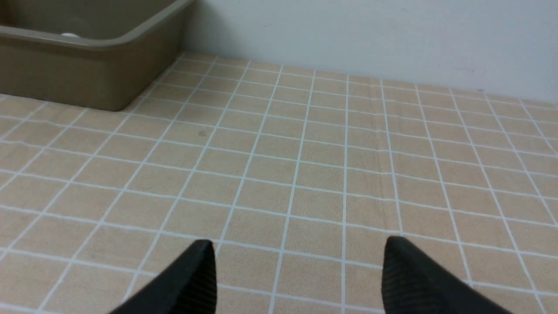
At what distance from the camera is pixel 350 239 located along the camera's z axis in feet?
1.029

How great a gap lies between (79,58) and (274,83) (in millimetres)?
235

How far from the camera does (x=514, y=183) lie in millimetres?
395

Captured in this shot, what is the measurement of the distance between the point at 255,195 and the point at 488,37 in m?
0.384

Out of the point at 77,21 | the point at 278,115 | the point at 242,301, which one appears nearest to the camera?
the point at 242,301

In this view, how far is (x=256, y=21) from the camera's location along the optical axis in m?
0.548

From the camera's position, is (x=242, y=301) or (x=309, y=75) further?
(x=309, y=75)

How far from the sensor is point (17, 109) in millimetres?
420

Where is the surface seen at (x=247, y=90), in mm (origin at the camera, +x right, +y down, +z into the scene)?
(-50, -93, 502)

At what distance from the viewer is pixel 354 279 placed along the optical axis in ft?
0.927

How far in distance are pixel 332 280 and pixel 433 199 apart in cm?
14.0

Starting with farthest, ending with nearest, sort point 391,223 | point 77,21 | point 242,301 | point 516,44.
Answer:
point 77,21, point 516,44, point 391,223, point 242,301

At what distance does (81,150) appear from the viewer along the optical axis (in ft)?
1.226

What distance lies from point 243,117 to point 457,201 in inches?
9.37

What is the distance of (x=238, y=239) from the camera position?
0.992 ft

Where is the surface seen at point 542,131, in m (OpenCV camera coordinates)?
(0.312, -0.040, 0.486)

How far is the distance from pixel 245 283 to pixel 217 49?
0.404m

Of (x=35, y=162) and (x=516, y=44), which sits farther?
(x=516, y=44)

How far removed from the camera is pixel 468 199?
0.369 metres

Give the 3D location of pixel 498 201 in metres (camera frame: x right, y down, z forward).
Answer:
(0.196, 0.035, 0.369)

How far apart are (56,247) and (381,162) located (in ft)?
0.962

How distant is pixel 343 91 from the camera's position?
52.6cm

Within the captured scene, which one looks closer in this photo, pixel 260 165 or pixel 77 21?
pixel 260 165
